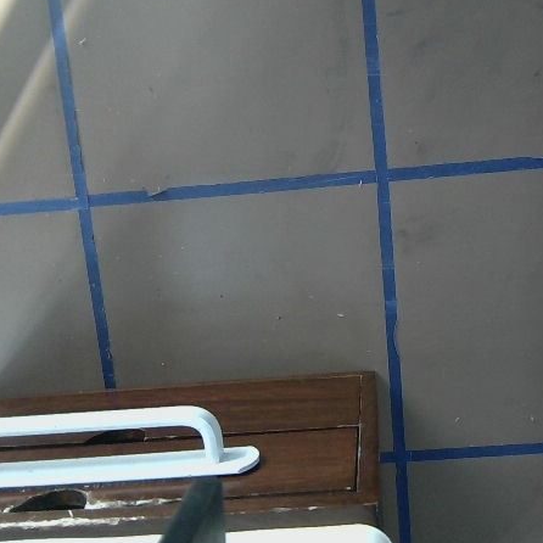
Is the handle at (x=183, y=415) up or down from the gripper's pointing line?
It's down in the gripper's frame.
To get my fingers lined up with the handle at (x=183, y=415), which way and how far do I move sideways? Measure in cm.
11.4cm to the left, more or less.
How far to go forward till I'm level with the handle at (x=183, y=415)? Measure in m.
About 0.176m.
